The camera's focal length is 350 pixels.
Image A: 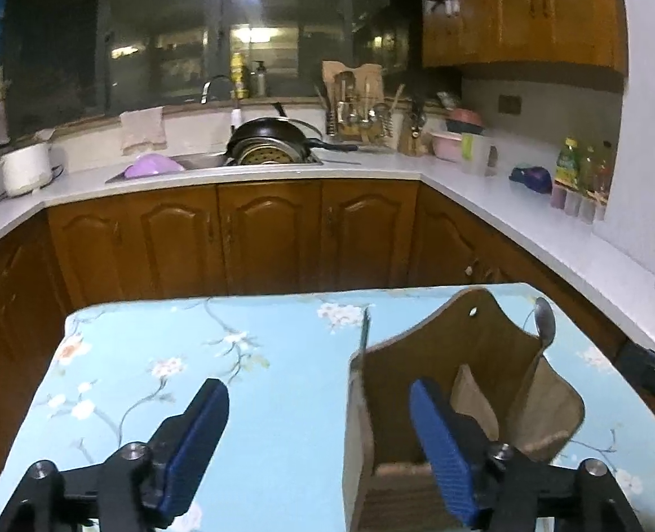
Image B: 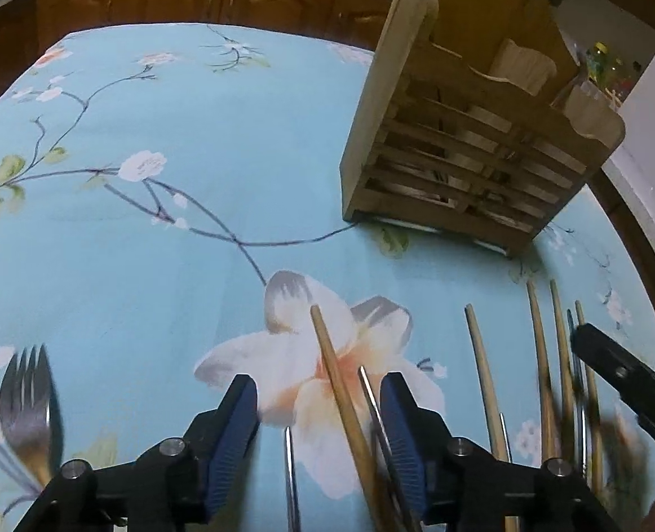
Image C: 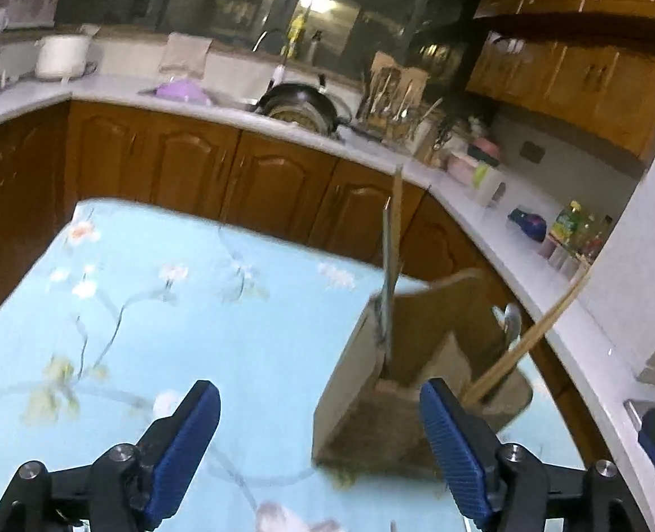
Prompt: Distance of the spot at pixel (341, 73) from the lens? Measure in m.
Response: Approximately 1.620 meters.

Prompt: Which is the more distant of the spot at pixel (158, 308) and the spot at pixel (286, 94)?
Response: The spot at pixel (286, 94) is the farther one.

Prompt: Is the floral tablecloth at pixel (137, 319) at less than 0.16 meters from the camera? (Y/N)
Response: N

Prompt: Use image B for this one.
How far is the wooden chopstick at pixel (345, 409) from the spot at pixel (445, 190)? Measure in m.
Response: About 0.133 meters apart.

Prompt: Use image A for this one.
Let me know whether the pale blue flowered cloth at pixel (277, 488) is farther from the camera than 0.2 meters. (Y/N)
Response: Y

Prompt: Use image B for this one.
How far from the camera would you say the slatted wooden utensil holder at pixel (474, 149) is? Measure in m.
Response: It's 0.168 meters away.

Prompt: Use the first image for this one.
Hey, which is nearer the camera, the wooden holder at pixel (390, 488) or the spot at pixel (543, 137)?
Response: The closer one is the wooden holder at pixel (390, 488).

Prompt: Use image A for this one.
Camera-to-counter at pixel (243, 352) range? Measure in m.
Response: Its depth is about 0.398 meters.

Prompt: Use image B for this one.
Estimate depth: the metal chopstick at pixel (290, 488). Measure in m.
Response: The camera is 0.117 meters from the metal chopstick at pixel (290, 488).

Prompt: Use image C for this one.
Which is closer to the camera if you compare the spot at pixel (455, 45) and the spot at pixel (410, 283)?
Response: The spot at pixel (410, 283), I think.

